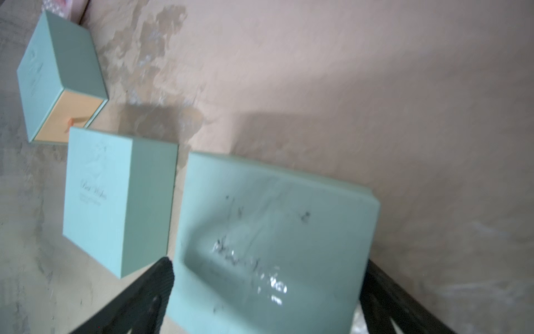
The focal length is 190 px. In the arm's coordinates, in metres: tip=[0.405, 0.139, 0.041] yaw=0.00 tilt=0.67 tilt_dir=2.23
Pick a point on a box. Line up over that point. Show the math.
Box: pixel (121, 171)
Spot straight below the gripper: (264, 272)
Gap right in the picture ~ -0.103 m
Gap up in the picture ~ 0.049 m
Picture right, in the arm's axes = (cos(yaw), sin(yaw)) = (cos(0.00), sin(0.00)) = (1.000, 0.000)
Picture up, in the arm's axes = (-sin(yaw), cos(yaw)) = (0.000, 1.000)
Move = gap right * picture right + gap up * picture up = -0.103 * (1.000, 0.000) + 0.049 * (0.000, 1.000) = (-0.103, 0.049) m
Goal = tip + move = (0.405, 0.139) + (-0.103, 0.049) = (0.302, 0.188) m
Length of the move = sqrt((-0.103)**2 + 0.049**2) = 0.114 m
Already lined up (within 0.02 m)? 0.114 >= 0.02, so no
